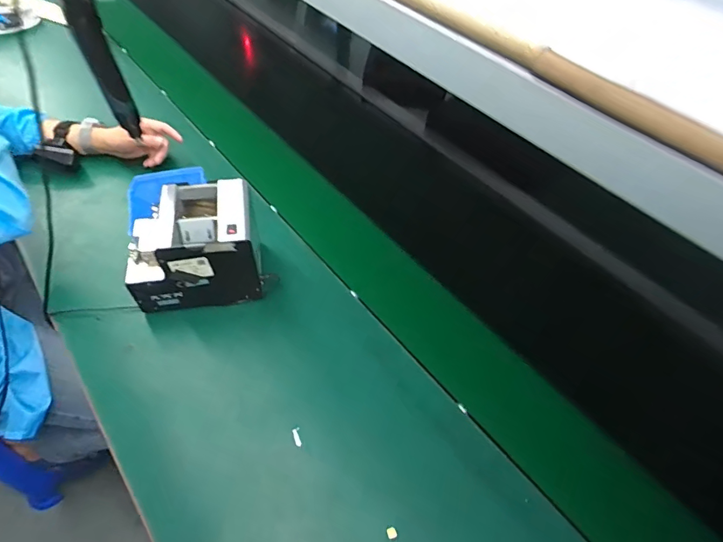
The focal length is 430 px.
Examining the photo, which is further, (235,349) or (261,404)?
(235,349)

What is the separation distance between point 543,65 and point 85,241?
0.815 m

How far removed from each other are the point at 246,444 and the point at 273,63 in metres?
2.335

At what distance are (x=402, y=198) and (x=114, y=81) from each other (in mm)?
863

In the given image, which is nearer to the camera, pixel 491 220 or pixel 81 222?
pixel 81 222

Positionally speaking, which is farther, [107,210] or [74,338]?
[107,210]

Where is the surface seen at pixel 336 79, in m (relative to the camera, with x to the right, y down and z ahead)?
(-0.119, -0.925, 2.059)

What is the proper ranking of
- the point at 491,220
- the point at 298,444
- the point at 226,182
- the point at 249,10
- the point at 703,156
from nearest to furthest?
1. the point at 703,156
2. the point at 298,444
3. the point at 226,182
4. the point at 491,220
5. the point at 249,10

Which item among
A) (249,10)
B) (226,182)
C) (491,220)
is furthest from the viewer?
(249,10)

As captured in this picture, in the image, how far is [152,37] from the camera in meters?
1.589

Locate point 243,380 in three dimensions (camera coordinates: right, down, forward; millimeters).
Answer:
(-176, 165, 641)

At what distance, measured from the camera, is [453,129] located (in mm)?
1069

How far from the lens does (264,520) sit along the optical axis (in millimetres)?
529

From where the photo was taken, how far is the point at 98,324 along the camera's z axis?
25.52 inches

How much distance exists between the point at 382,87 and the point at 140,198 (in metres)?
0.735

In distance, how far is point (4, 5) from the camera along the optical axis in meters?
1.303

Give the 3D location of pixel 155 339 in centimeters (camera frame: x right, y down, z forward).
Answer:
(-32.2, 10.6, 66.6)

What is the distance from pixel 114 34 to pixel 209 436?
1.611 m

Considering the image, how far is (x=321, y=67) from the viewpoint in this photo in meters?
2.170

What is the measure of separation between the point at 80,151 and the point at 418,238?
838 millimetres

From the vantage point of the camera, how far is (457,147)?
41.84 inches

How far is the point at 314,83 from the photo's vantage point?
2.208 m

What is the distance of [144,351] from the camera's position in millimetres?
647
